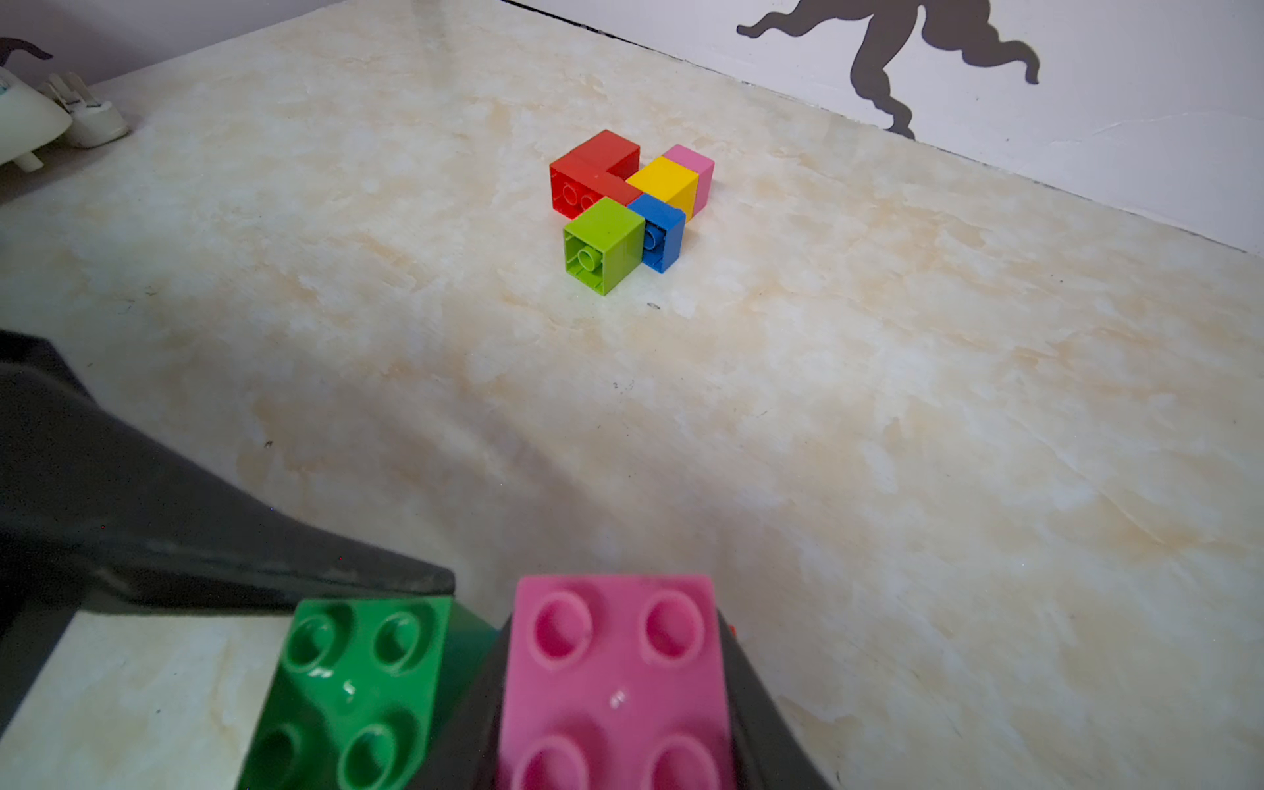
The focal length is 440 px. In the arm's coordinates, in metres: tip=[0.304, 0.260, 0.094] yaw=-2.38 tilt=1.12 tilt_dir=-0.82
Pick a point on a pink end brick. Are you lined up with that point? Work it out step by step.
Pink end brick: at (616, 703)
Going straight down, the gripper lands at: (618, 632)
Gap right in the image: about 0.000 m
Gap up in the image: about -0.013 m
Image right, in the arm's axes = (cos(yaw), sin(yaw)) = (cos(-2.38), sin(-2.38)) = (-0.724, -0.690)
Image up, in the arm's axes = (-sin(yaw), cos(yaw)) = (0.690, -0.724)
Move = gap right * image right + gap up * image up = 0.000 * (-0.724, -0.690) + (-0.013) * (0.690, -0.724) = (-0.009, 0.009) m
Goal = tip + move = (0.304, 0.260) + (-0.009, 0.009) = (0.295, 0.269) m
Length of the move = sqrt((-0.009)^2 + 0.009^2) = 0.013 m
Lined up (within 0.02 m)? 0.013 < 0.02, so yes
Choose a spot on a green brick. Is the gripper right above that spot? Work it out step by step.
Green brick: at (603, 237)
Going straight down, the gripper lands at: (618, 632)
Gap right in the image: about -0.008 m
Gap up in the image: about 0.194 m
Image right, in the arm's axes = (cos(yaw), sin(yaw)) = (cos(-2.38), sin(-2.38)) = (-0.724, -0.690)
Image up, in the arm's axes = (-sin(yaw), cos(yaw)) = (0.690, -0.724)
Move = gap right * image right + gap up * image up = -0.008 * (-0.724, -0.690) + 0.194 * (0.690, -0.724) = (0.140, -0.135) m
Goal = tip + move = (0.304, 0.260) + (0.140, -0.135) = (0.444, 0.125) m
Length of the move = sqrt(0.140^2 + (-0.135)^2) = 0.194 m
Lined up (within 0.02 m)? 0.194 >= 0.02, so no
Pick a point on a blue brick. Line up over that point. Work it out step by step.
Blue brick: at (664, 218)
Going straight down, the gripper lands at: (618, 632)
Gap right in the image: about 0.028 m
Gap up in the image: about 0.214 m
Image right, in the arm's axes = (cos(yaw), sin(yaw)) = (cos(-2.38), sin(-2.38)) = (-0.724, -0.690)
Image up, in the arm's axes = (-sin(yaw), cos(yaw)) = (0.690, -0.724)
Move = gap right * image right + gap up * image up = 0.028 * (-0.724, -0.690) + 0.214 * (0.690, -0.724) = (0.127, -0.174) m
Goal = tip + move = (0.304, 0.260) + (0.127, -0.174) = (0.431, 0.086) m
Length of the move = sqrt(0.127^2 + (-0.174)^2) = 0.215 m
Lined up to begin with (within 0.02 m)? 0.215 >= 0.02, so no
